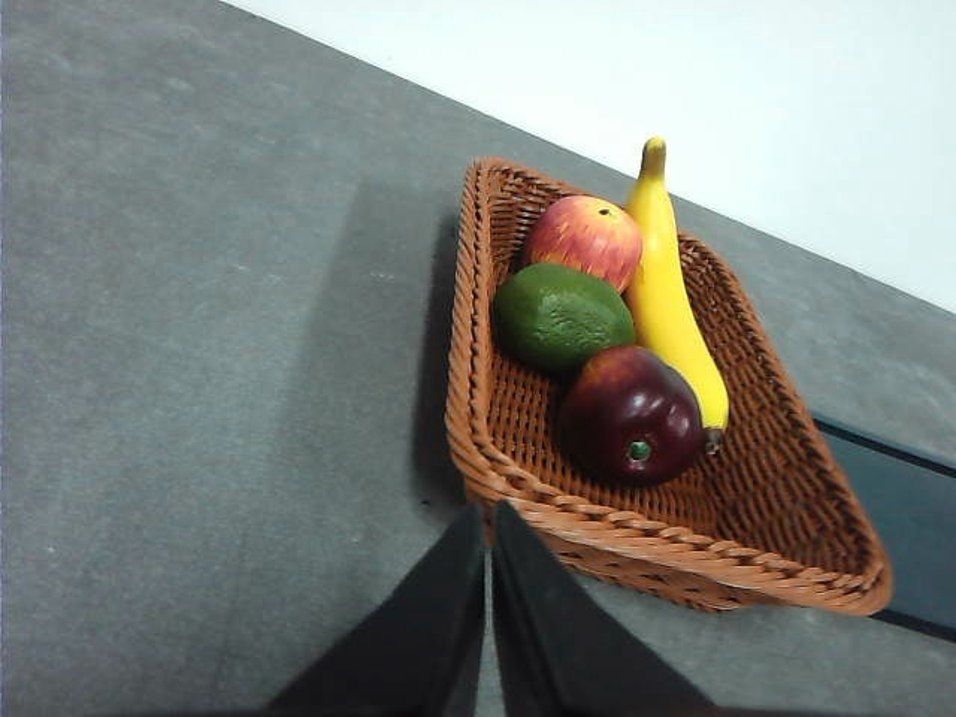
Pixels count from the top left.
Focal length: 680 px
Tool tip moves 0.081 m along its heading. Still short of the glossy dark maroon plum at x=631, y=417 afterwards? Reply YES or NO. YES
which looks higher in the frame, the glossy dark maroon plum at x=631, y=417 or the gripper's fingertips the glossy dark maroon plum at x=631, y=417
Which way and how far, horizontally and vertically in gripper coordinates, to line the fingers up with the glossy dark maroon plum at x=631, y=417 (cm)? 6.1 cm to the right; 5.6 cm down
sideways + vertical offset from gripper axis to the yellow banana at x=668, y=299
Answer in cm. 10.7 cm to the right; 3.9 cm down
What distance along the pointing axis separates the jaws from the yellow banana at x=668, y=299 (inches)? 11.5 in
